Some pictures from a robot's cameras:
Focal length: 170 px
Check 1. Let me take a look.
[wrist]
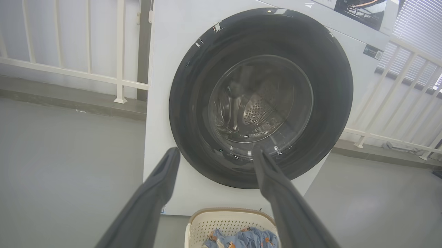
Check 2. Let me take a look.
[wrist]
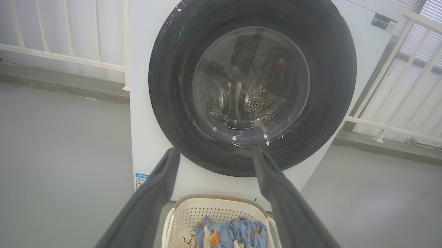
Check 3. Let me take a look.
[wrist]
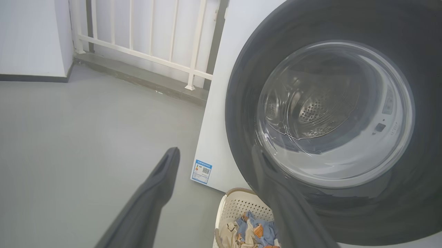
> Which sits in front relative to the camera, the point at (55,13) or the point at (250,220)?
The point at (250,220)
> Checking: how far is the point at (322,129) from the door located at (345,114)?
3.0 inches
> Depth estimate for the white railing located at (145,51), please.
58.4 inches
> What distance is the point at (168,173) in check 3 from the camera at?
3.4 inches
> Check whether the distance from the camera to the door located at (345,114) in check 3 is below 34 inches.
Yes
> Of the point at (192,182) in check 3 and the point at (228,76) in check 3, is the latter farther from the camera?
No
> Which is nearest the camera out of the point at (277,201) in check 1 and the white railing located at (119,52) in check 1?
The point at (277,201) in check 1
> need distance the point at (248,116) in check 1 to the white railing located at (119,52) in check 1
43.8 inches
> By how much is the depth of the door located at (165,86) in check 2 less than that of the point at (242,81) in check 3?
2.5 inches
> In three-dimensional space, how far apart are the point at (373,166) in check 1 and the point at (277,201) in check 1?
79.3 inches
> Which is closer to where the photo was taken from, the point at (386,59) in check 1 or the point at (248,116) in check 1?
The point at (248,116) in check 1
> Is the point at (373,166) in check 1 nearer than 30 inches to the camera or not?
No
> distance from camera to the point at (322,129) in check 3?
20.9 inches
